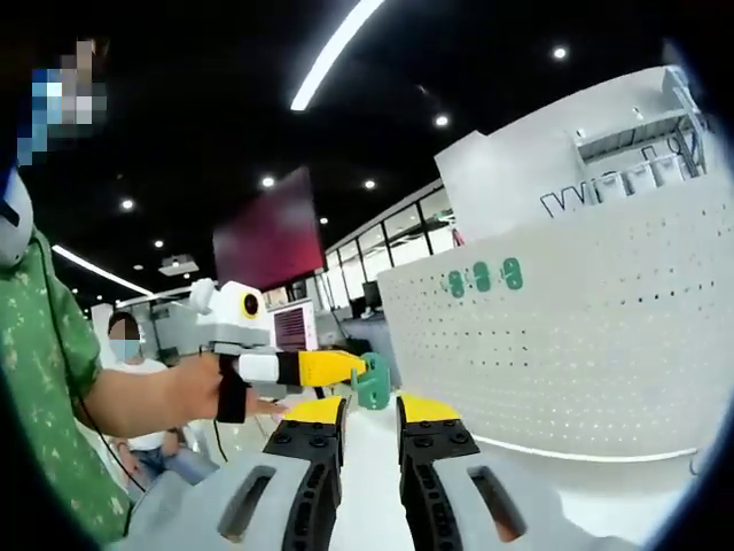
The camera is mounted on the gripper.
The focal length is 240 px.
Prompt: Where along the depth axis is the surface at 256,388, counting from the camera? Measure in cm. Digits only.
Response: 17.5

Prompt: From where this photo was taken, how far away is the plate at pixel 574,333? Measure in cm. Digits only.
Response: 22.5

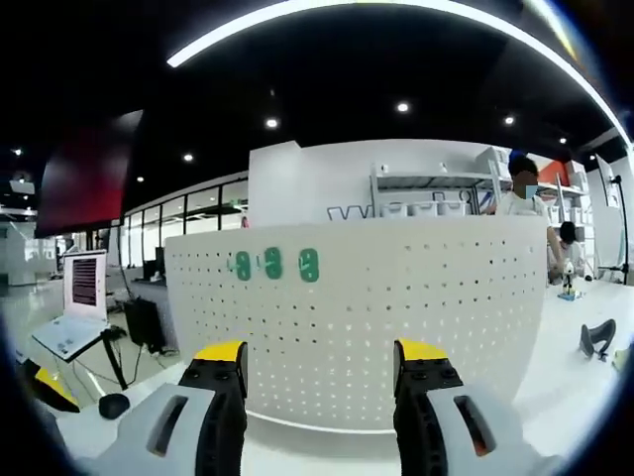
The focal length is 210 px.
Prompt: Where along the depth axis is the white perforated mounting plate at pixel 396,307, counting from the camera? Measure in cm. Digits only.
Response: 25.2

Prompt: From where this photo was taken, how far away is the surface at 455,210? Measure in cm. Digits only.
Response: 183.8

